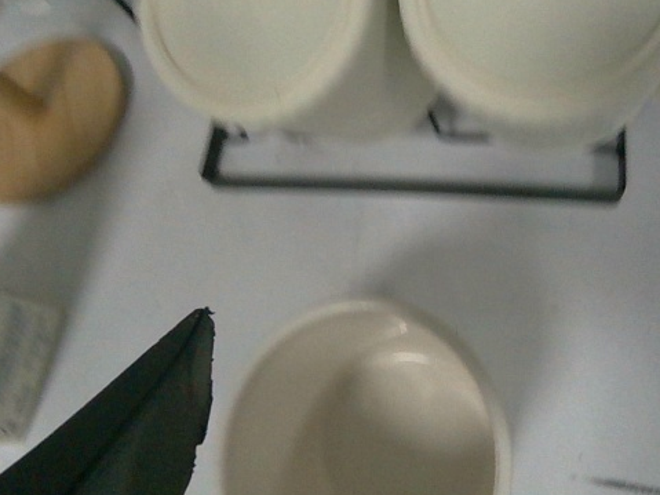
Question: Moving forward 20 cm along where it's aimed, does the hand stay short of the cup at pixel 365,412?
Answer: Nope

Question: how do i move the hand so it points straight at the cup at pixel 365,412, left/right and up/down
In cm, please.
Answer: About 1.2 cm left and 14.0 cm down.

